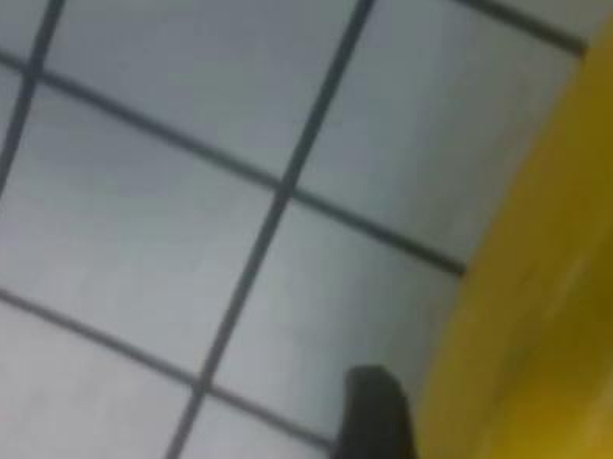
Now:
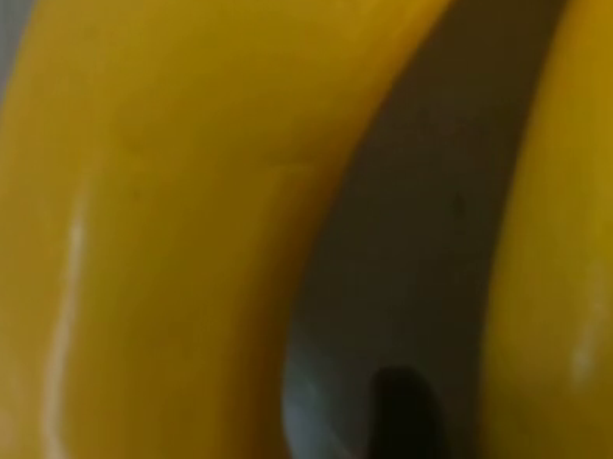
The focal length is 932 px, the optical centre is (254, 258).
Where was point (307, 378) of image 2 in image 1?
out of view
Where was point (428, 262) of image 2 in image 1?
out of view
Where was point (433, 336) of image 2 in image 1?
out of view
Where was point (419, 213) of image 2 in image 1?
out of view
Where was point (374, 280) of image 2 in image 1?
out of view
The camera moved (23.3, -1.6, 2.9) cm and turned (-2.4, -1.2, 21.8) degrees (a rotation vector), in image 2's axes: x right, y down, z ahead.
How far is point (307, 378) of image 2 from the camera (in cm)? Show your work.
Match in image 1: out of view, so can't triangulate
Depth by eye ≈ 12.7 cm
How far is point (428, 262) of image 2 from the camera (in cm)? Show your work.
Match in image 1: out of view, so can't triangulate
Depth by eye ≈ 12.1 cm
